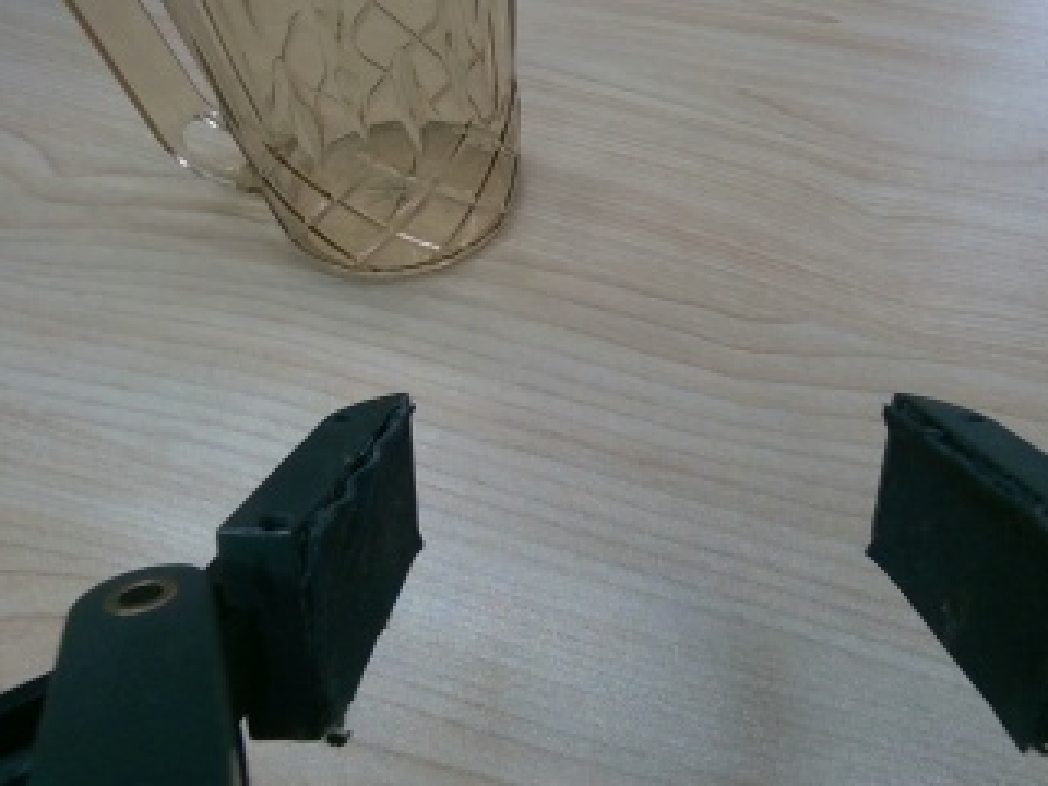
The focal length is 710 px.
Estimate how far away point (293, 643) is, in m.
0.066
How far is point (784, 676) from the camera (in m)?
0.133
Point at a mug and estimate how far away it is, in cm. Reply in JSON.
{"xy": [368, 90], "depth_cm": 15.2}
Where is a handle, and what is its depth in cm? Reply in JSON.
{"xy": [178, 112], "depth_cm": 19.3}
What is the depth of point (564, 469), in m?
0.157
